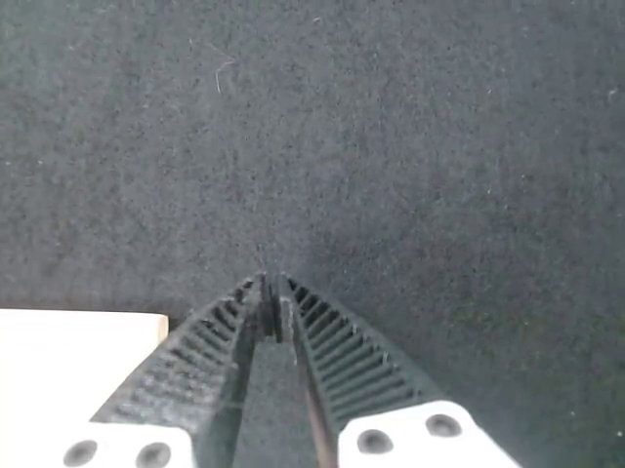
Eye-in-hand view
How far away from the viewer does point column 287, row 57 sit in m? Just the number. 0.149
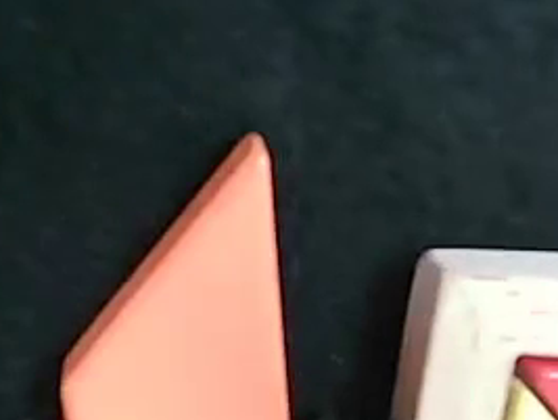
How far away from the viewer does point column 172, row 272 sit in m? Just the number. 0.107
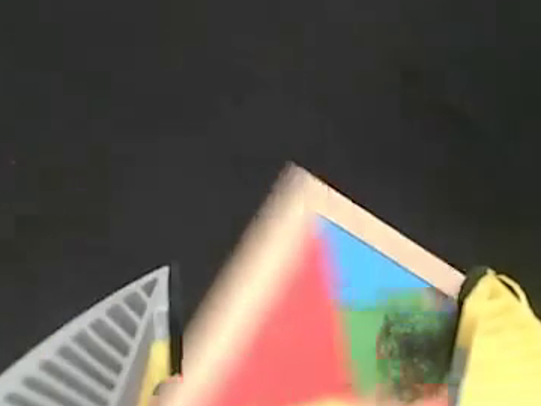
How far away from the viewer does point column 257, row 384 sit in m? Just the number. 0.251
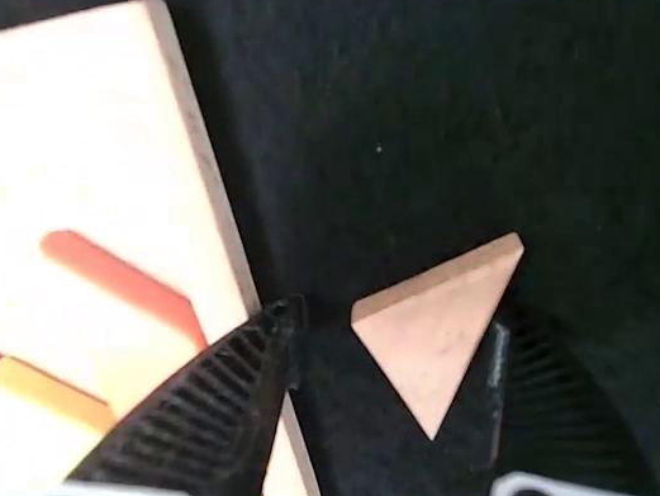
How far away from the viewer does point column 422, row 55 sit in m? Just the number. 0.096
